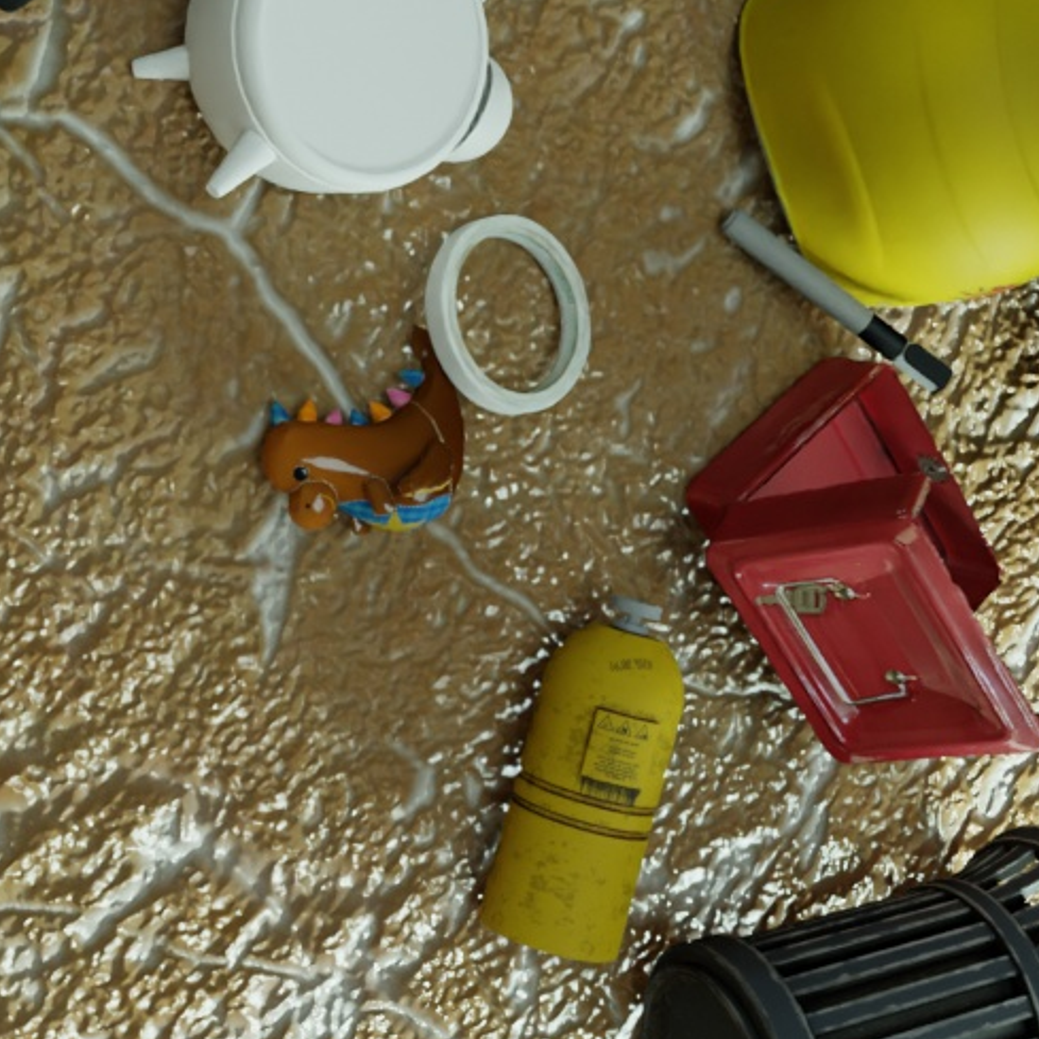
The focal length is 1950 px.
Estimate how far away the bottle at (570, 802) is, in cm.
93.1
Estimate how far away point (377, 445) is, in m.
0.843
